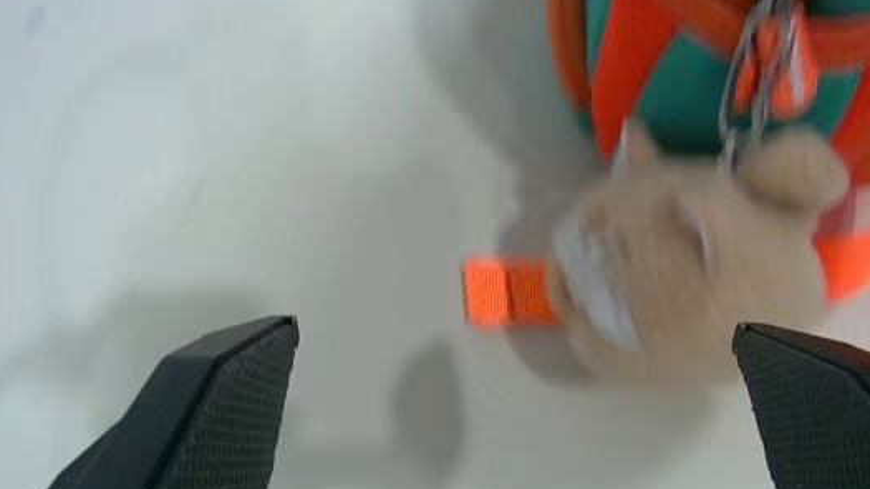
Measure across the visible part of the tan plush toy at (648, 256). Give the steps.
Physical size ≈ 6.2 cm
Edges: (547, 256), (819, 258)
Size in the image = √((819 − 547)² + (258 − 256)²) = 272 px
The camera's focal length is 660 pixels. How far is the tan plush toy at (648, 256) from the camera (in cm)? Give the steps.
Distance from the camera = focal length × physical size ÷ size in the image = 660 × 6.2 ÷ 272 = 15.0 cm
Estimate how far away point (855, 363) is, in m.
0.078
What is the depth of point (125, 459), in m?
0.064
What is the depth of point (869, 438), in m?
0.071
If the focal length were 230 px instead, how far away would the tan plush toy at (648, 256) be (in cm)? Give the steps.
Distance from the camera = focal length × physical size ÷ size in the image = 230 × 6.2 ÷ 272 = 5.2 cm
